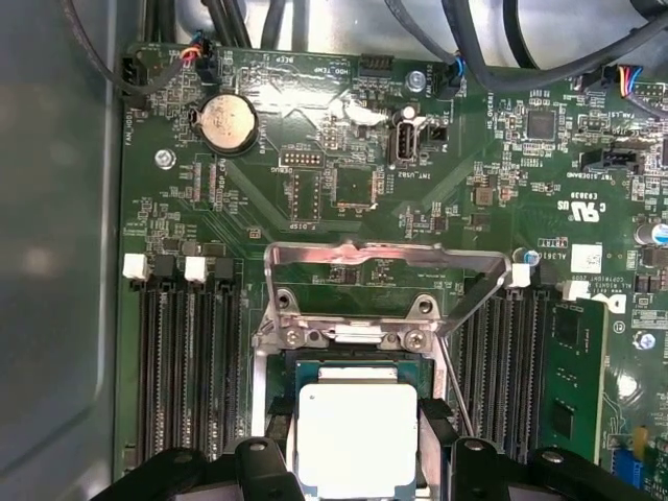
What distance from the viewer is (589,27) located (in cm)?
17.9

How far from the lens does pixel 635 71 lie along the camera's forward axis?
147 millimetres

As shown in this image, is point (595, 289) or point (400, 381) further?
point (595, 289)

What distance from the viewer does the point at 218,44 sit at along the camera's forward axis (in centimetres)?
16.9

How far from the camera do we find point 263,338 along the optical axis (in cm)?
15.9

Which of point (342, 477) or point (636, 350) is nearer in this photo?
point (342, 477)

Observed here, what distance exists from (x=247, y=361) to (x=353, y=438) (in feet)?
0.160

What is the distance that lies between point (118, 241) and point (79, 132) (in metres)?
0.042

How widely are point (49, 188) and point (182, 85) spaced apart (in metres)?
0.064

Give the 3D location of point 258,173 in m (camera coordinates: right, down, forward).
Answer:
(-0.029, -0.032, 0.159)

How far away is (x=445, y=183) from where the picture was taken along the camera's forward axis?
16.4cm

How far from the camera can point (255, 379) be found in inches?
6.28

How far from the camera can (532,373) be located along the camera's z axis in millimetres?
163

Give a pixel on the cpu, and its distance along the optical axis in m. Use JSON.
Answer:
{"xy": [357, 439], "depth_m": 0.143}

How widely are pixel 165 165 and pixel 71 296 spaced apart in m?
0.057

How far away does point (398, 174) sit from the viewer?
0.534 ft

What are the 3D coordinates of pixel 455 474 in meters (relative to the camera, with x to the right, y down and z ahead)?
(0.028, 0.050, 0.094)
